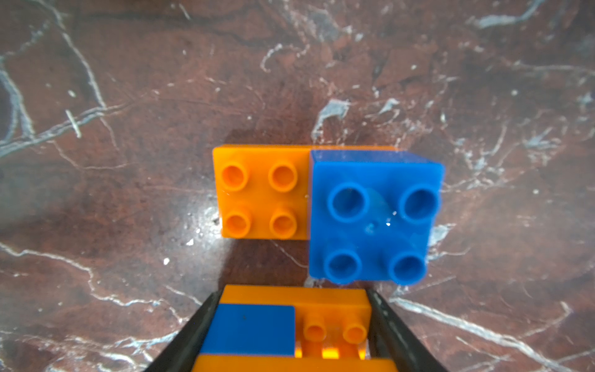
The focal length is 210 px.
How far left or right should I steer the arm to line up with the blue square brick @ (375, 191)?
Right: 20 mm
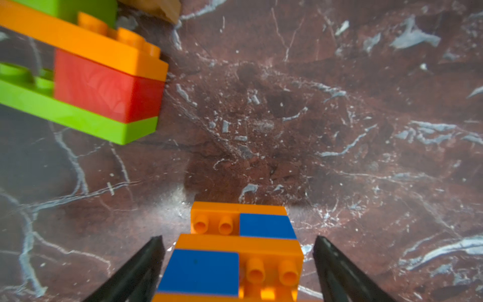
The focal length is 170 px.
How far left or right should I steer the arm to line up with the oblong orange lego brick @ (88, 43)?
Left: 59 mm
